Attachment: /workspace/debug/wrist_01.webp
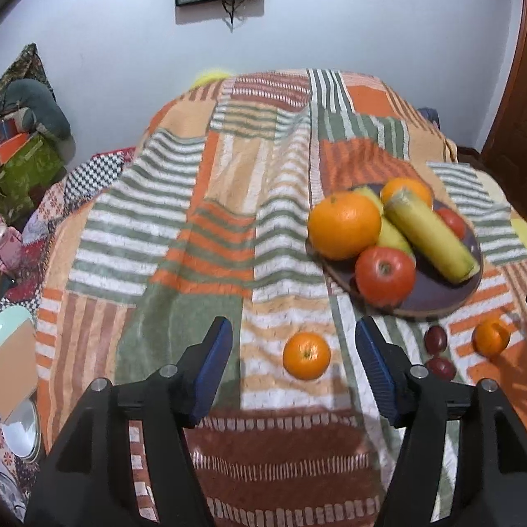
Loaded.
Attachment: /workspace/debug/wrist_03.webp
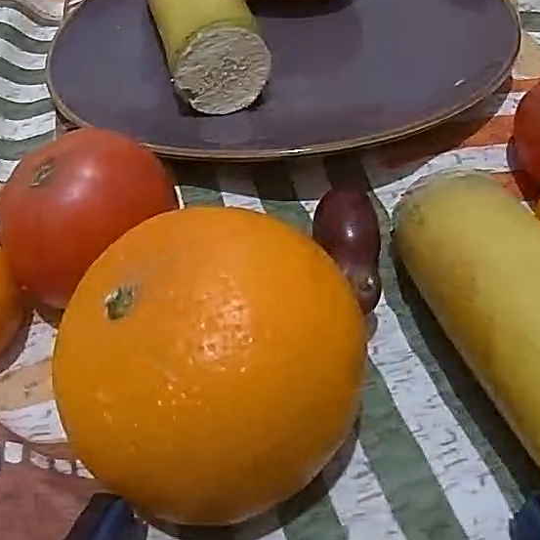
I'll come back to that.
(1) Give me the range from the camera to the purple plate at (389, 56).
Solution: ~8.7 inches
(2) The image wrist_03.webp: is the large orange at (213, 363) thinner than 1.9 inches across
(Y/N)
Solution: N
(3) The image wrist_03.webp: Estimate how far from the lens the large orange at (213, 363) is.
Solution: ~3.9 inches
